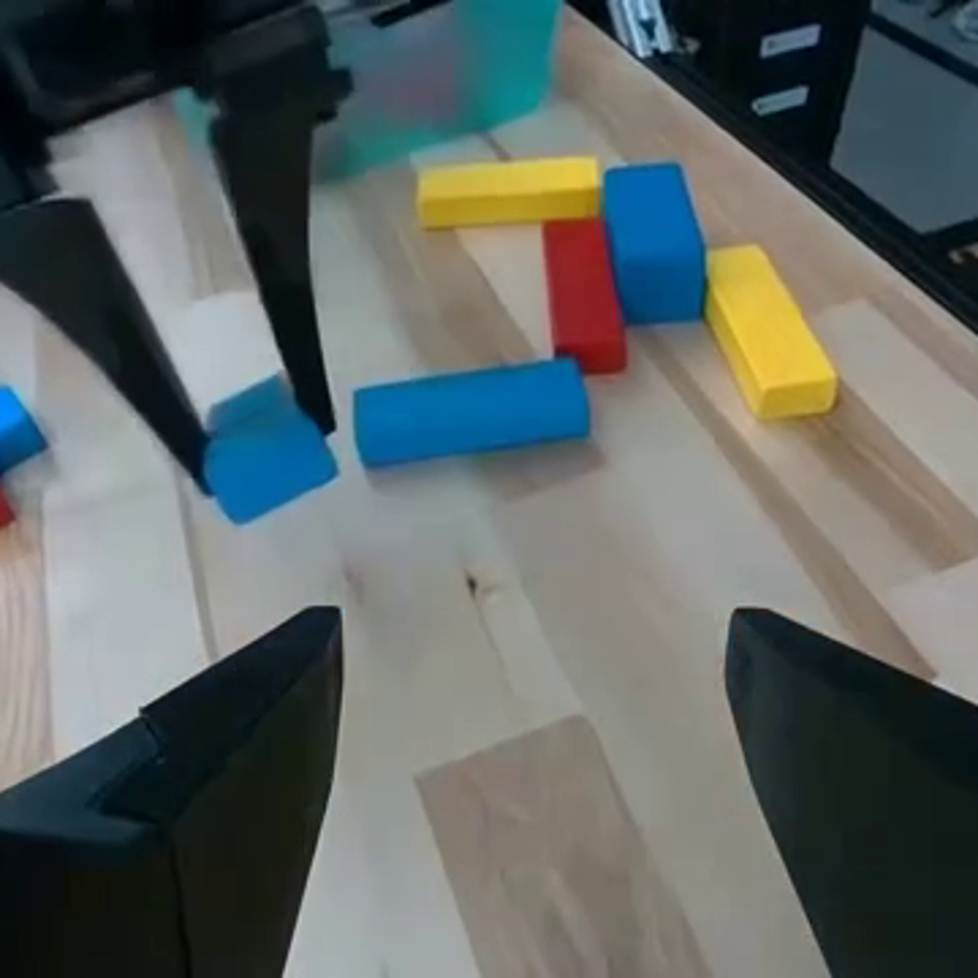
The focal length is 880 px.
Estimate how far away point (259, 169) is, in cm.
17.3
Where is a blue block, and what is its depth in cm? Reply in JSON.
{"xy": [493, 408], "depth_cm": 28.0}
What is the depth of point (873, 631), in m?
0.232
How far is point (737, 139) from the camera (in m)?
0.399
